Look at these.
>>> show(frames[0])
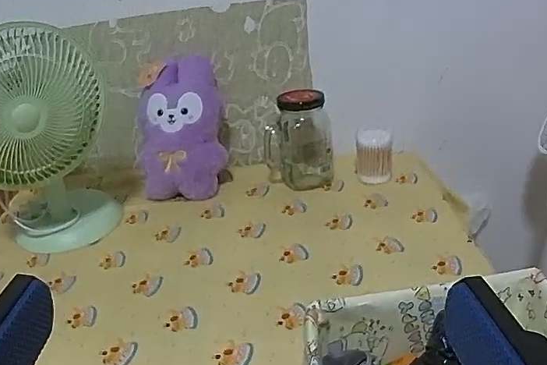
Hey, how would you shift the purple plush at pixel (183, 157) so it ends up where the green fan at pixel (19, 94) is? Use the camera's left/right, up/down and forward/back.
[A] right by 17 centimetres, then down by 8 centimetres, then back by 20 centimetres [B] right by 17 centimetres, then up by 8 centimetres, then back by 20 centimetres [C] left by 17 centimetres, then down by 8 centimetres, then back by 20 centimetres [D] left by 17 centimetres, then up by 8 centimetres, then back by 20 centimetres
D
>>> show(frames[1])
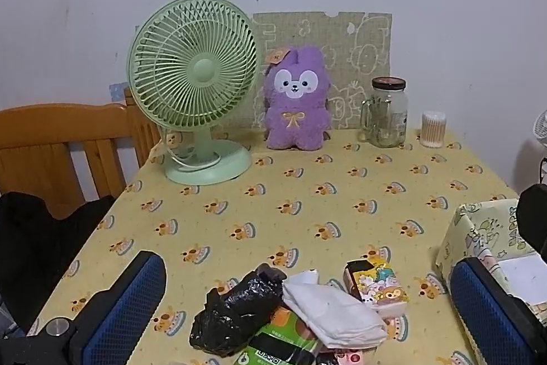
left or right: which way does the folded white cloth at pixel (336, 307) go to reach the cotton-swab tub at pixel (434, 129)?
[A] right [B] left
A
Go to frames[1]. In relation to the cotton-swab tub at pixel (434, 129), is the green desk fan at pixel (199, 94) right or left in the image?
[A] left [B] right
A
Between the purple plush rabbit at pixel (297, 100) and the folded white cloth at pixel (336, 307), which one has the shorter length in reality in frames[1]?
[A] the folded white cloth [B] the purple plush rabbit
A
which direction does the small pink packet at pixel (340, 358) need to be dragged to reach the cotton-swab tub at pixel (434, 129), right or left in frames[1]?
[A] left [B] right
B
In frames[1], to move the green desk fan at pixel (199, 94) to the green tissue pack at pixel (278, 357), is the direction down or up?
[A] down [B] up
A
